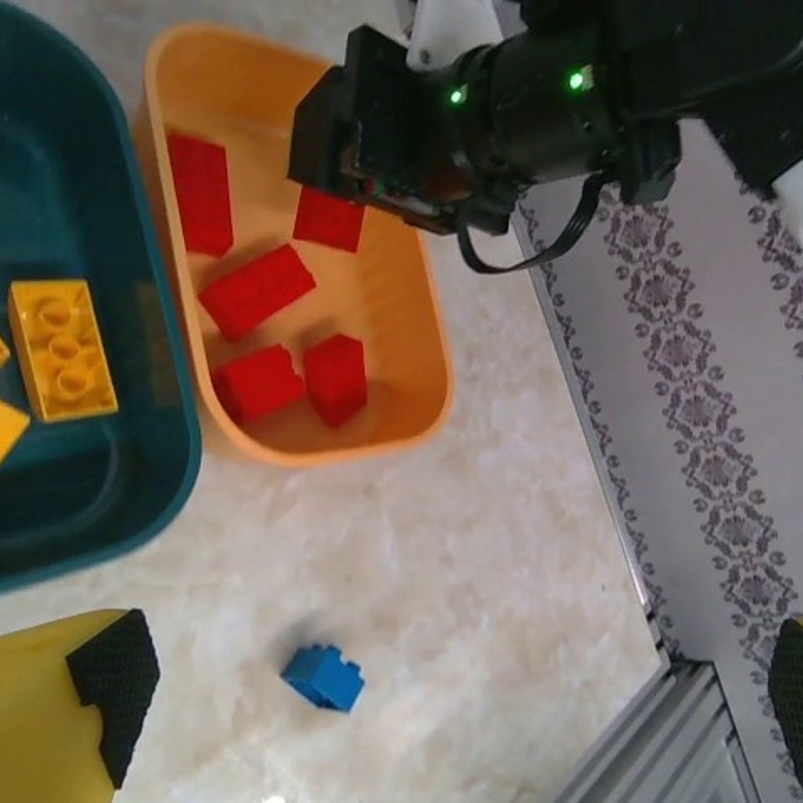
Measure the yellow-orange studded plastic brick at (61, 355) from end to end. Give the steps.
True size ~ 6.6 cm
Endpoints: (43, 281), (77, 417)
Size in the image = sqrt((77 - 43)**2 + (417 - 281)**2) = 140 px
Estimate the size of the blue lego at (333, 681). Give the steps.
True size ~ 4.0 cm
Endpoints: (297, 654), (355, 698)
Size in the image = sqrt((355 - 297)**2 + (698 - 654)**2) = 73 px
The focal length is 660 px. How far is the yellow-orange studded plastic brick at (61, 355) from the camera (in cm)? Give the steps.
Depth = focal length * true size / size in the image = 660 * 6.6 / 140 = 31.1 cm
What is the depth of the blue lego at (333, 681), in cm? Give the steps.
Depth = focal length * true size / size in the image = 660 * 4.0 / 73 = 36.2 cm
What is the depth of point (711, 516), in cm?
63.2
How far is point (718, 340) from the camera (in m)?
0.59
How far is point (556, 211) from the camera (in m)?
0.67
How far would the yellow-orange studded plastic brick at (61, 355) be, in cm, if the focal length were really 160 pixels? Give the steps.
Depth = focal length * true size / size in the image = 160 * 6.6 / 140 = 7.5 cm
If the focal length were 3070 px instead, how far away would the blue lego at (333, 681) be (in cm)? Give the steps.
Depth = focal length * true size / size in the image = 3070 * 4.0 / 73 = 168.2 cm
